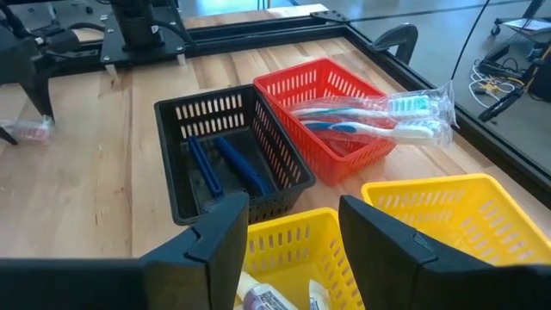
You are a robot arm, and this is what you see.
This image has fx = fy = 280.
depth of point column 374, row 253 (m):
0.08
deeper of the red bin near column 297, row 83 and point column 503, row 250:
red bin near column 297, row 83
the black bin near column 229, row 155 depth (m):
0.29
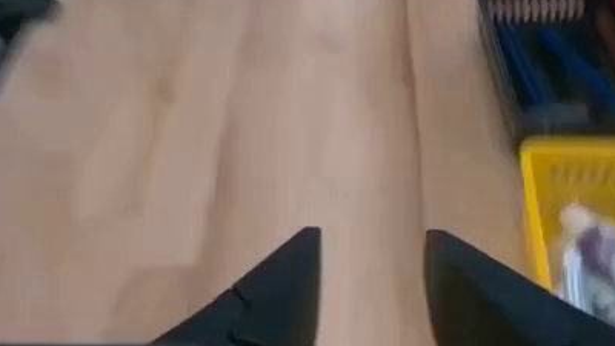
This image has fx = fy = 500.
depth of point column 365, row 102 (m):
0.35
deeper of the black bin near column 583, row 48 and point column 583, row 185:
black bin near column 583, row 48
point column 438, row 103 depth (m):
0.35
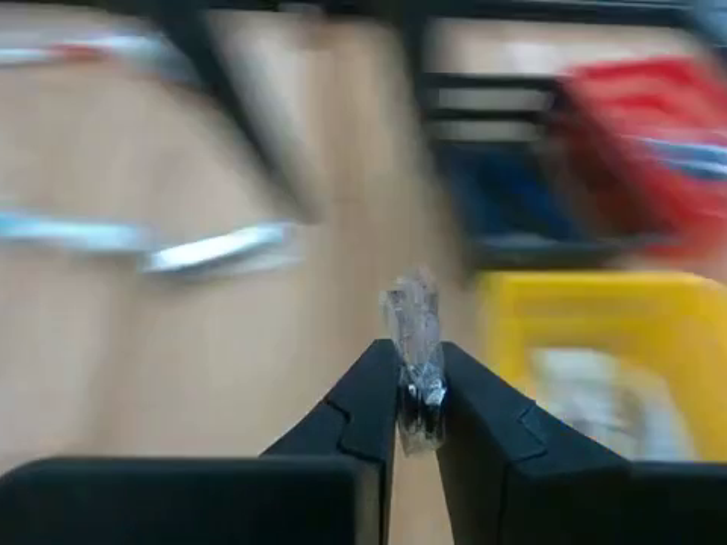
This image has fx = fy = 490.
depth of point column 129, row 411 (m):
0.23
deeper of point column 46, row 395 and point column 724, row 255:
point column 724, row 255
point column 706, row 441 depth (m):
0.22
